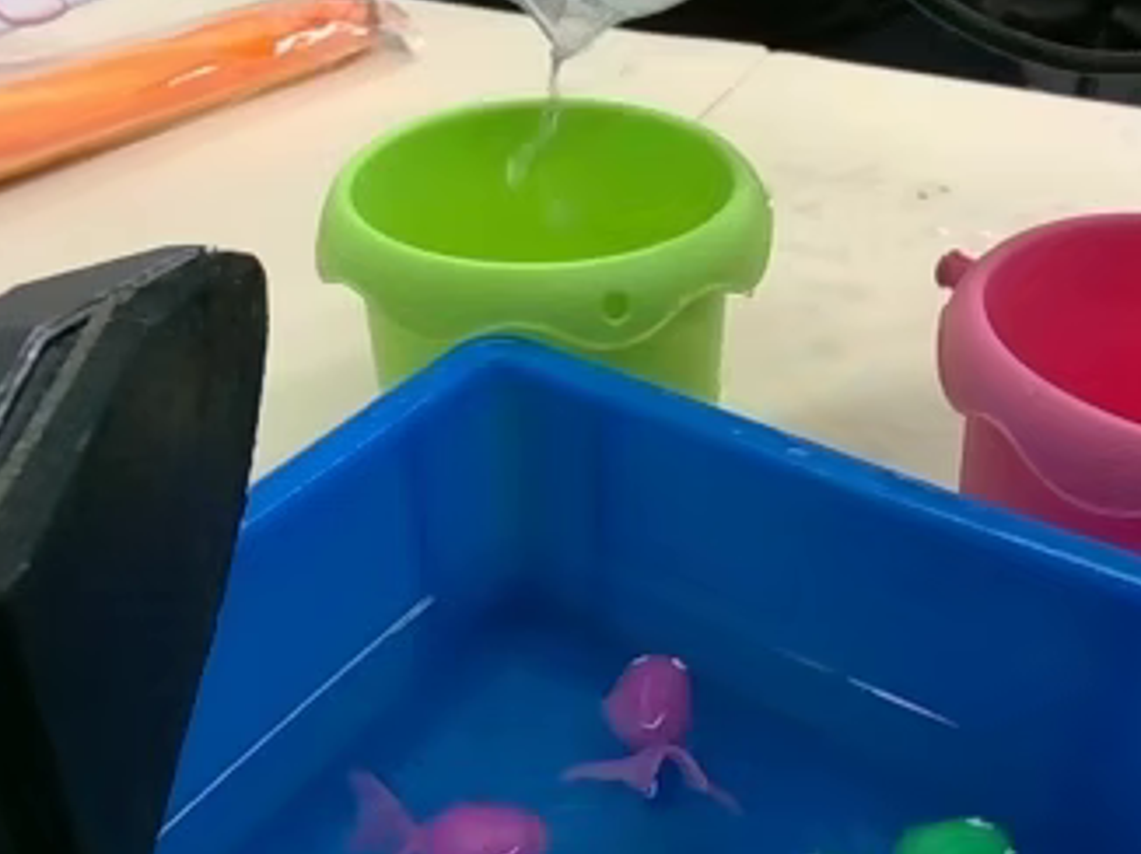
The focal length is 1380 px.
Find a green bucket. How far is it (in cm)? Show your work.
Position in the image: (593, 288)
Edges: (319, 235), (767, 255)
Apparent size = √((767 − 319)² + (255 − 235)²) = 448 px
True size ≈ 11.0 cm
Distance from the camera = focal length × true size ÷ apparent size = 1380 × 11.0 ÷ 448 = 33.9 cm
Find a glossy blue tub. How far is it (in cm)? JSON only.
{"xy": [911, 656], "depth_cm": 26.8}
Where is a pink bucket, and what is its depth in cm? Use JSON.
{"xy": [1128, 446], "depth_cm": 26.0}
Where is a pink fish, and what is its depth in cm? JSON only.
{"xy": [477, 841], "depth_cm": 26.9}
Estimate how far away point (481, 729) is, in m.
0.302
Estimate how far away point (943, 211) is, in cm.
54.9
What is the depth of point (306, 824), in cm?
27.8
